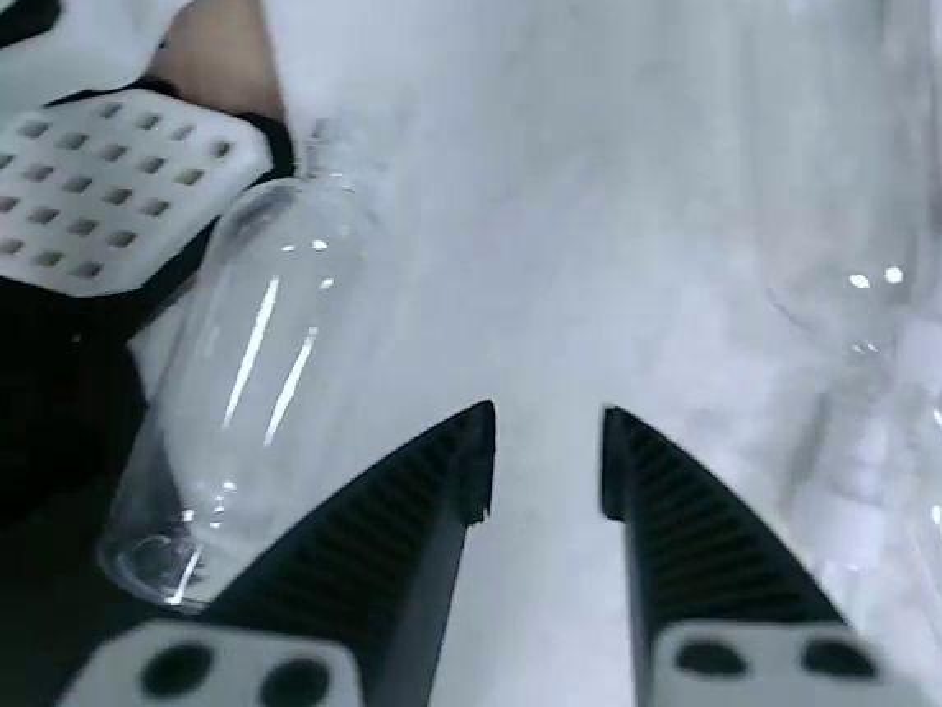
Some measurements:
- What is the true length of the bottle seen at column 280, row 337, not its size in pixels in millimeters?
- about 140 mm
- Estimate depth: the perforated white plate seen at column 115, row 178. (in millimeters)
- about 188 mm
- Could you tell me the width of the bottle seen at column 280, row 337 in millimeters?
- about 48 mm
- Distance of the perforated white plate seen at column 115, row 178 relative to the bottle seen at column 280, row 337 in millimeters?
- about 57 mm
